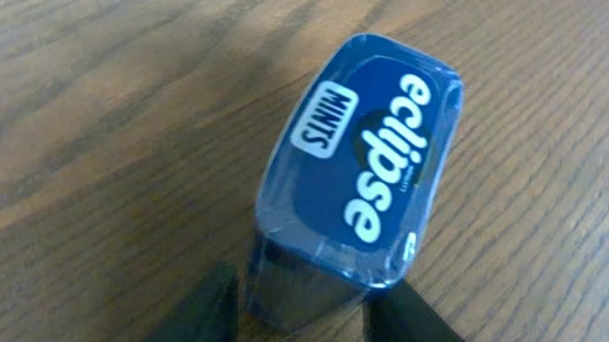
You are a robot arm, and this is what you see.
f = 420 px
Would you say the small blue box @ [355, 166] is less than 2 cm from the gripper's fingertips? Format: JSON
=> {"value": false}
